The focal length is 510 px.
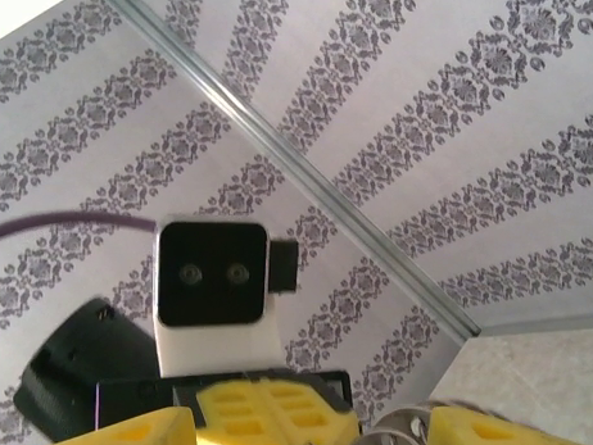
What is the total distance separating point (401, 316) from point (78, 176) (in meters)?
0.61

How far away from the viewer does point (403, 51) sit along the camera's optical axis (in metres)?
0.59

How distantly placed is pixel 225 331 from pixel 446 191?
1.913 ft

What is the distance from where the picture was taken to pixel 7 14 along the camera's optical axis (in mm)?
1868

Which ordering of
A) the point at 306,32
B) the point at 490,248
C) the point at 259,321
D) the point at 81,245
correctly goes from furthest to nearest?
the point at 81,245 > the point at 490,248 > the point at 306,32 > the point at 259,321

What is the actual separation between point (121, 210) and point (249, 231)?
0.69 meters

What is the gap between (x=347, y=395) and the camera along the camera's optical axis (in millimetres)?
214

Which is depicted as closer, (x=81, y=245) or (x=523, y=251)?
(x=523, y=251)

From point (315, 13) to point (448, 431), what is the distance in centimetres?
64.5

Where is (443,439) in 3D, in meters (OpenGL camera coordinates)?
(0.025, -0.036, -0.082)

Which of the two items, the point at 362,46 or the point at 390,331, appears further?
the point at 390,331

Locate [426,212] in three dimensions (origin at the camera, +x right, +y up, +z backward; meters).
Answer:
(0.204, 0.016, -0.787)

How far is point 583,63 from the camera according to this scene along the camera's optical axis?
457 millimetres

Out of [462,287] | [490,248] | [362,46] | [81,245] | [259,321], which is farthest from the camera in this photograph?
[462,287]

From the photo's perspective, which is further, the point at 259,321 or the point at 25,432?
the point at 25,432

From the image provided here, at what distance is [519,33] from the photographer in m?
0.48

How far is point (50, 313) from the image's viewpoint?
76.8 centimetres

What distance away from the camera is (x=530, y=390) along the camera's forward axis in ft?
2.08

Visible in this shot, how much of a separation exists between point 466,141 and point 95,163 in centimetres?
58.5

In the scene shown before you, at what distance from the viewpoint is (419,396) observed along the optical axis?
2.915ft

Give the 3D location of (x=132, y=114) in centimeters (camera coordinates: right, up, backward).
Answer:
(-28.1, 18.5, -88.2)

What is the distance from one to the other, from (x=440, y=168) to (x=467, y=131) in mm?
88

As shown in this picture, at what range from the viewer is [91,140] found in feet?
2.79
